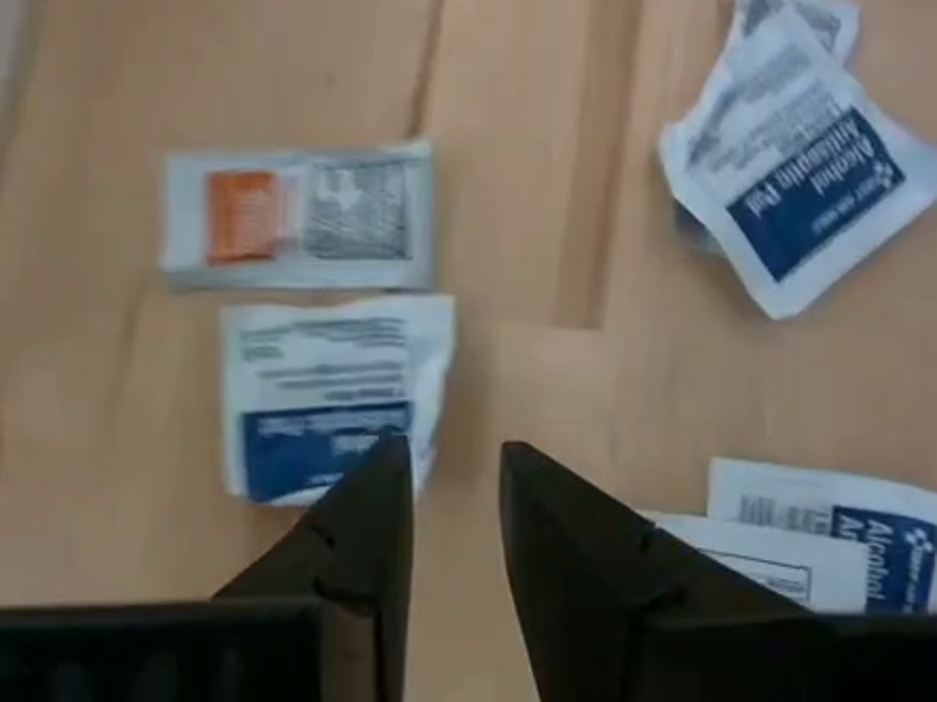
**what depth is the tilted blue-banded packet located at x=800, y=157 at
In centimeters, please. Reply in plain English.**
The tilted blue-banded packet located at x=800, y=157 has a depth from the camera of 14 centimeters.

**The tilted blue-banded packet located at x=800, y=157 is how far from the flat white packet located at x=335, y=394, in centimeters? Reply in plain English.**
Between the flat white packet located at x=335, y=394 and the tilted blue-banded packet located at x=800, y=157, the distance is 11 centimeters.

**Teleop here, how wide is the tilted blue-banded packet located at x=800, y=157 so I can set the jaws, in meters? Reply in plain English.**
The physical width of the tilted blue-banded packet located at x=800, y=157 comes out to 0.05 meters.

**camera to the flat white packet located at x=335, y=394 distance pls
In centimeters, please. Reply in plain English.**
In this image, the depth of the flat white packet located at x=335, y=394 is roughly 15 centimeters.

